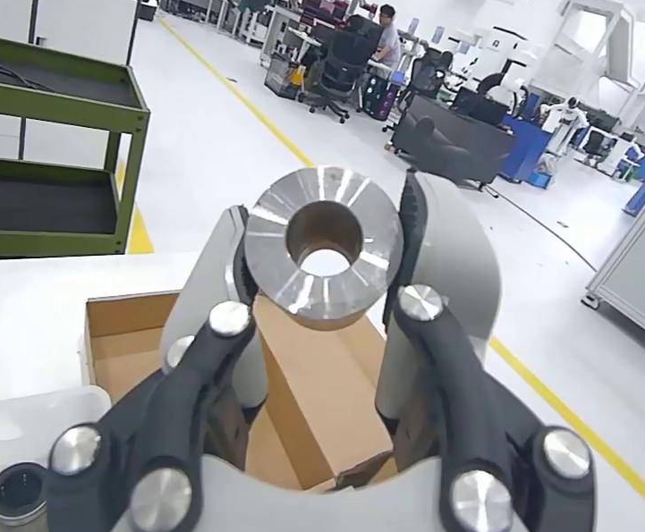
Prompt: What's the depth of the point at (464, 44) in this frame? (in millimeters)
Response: Maybe 3310 millimeters.

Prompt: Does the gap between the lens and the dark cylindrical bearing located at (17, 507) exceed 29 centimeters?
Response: Yep.

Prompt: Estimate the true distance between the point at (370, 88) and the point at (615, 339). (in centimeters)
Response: Estimated: 326.4 centimeters.

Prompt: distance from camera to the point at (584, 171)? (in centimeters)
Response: Approximately 552.3 centimeters.

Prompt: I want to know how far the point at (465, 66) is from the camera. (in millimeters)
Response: It's 3253 millimeters away.

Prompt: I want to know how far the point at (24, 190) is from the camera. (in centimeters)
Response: Somewhere near 107.6 centimeters.

